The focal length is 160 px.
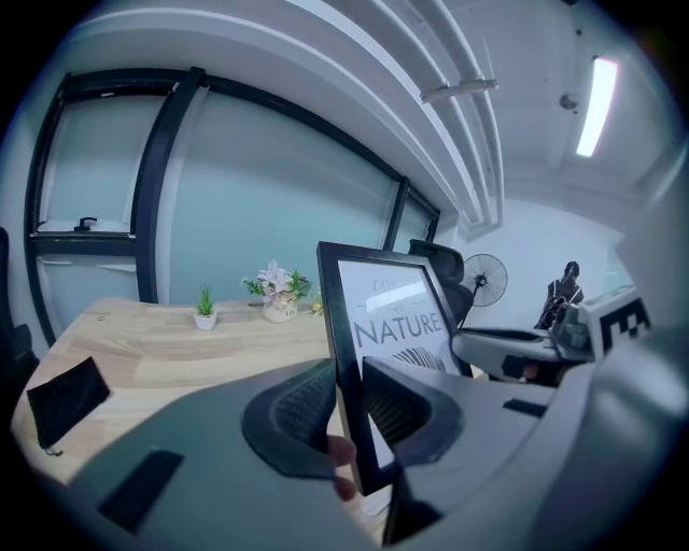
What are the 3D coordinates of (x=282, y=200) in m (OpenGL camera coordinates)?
(-0.377, 0.447, -0.867)

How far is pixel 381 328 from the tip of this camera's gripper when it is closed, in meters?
0.03

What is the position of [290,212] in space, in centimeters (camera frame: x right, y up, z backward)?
(-34.4, 38.9, -91.7)

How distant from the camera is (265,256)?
2.978 feet

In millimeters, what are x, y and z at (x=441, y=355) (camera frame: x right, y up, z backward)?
(96, -80, -140)

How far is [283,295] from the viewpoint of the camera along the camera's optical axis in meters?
0.49

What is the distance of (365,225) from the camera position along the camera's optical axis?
130.4 cm

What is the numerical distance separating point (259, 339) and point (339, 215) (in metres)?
0.97

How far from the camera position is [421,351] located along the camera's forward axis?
0.13 m

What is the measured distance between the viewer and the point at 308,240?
1.05 metres

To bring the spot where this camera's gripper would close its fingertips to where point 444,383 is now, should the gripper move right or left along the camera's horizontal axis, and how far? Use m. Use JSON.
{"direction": "right", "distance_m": 0.038}

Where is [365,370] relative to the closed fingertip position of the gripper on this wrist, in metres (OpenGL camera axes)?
(0.005, -0.010, 0.011)

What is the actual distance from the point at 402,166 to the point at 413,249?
32.73 inches

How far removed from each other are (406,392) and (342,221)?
3.925ft

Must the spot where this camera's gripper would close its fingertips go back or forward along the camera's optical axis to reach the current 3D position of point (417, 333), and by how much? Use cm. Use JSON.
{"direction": "forward", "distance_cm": 2.9}

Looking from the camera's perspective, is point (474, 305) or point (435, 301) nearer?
point (435, 301)

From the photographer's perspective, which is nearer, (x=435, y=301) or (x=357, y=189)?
(x=435, y=301)

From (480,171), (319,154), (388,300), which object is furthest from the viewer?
(480,171)

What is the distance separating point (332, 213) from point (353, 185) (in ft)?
0.94

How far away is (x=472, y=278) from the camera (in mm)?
2034

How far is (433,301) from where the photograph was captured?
0.524 ft

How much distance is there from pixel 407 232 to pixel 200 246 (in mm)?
1779

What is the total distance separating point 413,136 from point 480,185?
37.49 inches

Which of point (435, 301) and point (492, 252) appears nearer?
point (435, 301)

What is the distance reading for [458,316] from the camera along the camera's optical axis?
0.67 meters

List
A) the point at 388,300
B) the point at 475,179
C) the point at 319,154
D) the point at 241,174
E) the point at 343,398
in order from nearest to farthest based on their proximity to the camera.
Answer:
the point at 343,398
the point at 388,300
the point at 241,174
the point at 319,154
the point at 475,179

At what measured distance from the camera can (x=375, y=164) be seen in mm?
1128
